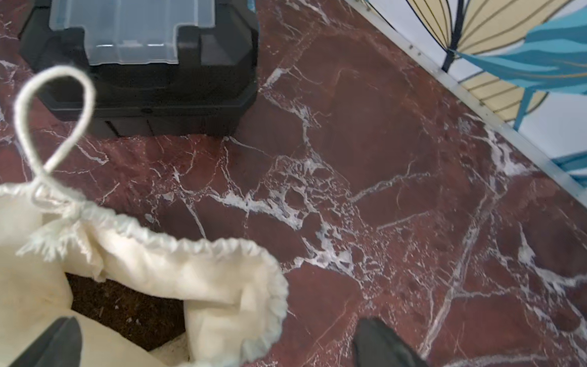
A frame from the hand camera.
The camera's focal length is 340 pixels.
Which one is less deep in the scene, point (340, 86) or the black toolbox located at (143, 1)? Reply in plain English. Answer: Looks like the black toolbox located at (143, 1).
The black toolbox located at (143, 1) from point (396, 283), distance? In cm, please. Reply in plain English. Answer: approx 37.3 cm
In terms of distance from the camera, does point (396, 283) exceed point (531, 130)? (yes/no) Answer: No
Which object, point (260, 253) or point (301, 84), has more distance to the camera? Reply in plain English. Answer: Point (301, 84) is the farther one.
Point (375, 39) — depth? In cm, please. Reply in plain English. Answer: Somewhere near 49.6 cm.
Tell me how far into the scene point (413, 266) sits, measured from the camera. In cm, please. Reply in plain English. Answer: Depth: 43.5 cm.
